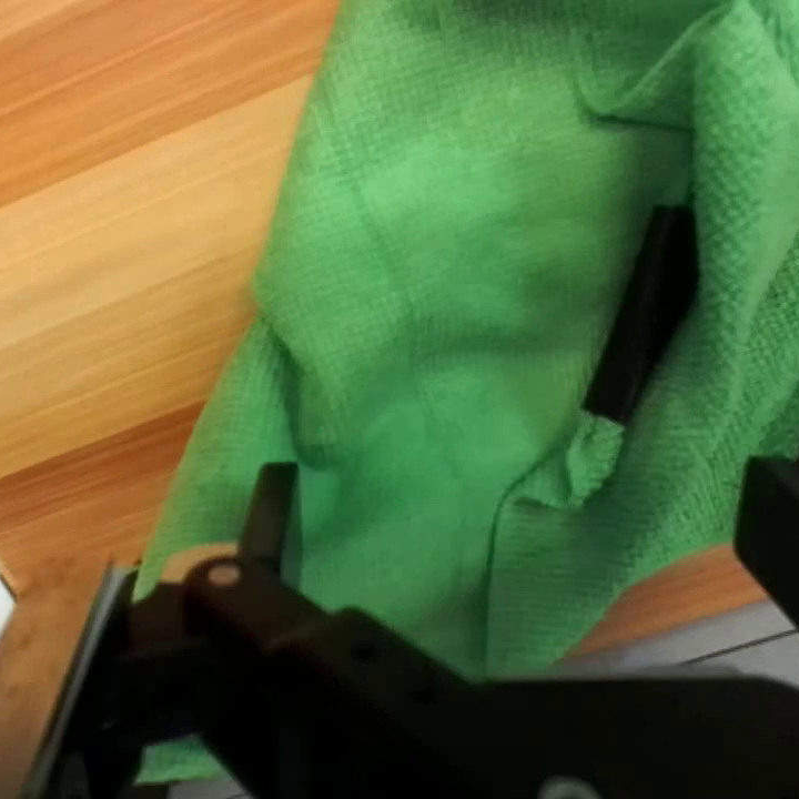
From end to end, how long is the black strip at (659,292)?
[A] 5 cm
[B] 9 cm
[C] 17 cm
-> A
